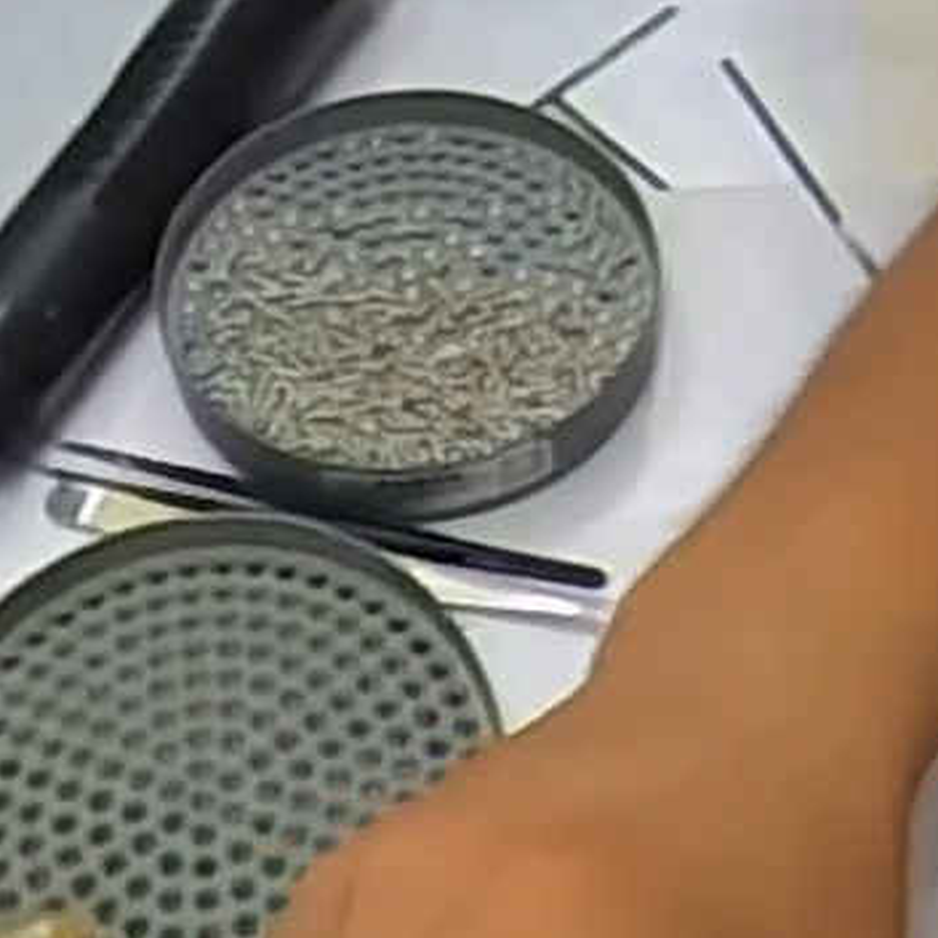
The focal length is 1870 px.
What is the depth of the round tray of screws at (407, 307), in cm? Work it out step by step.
Opposite edges: (152, 297), (662, 297)
Actual span: about 11.8 cm
Span in the image = 662 - 152 = 510 px
Distance from the camera = focal length * actual span / span in the image = 1870 * 11.8 / 510 = 43.3 cm
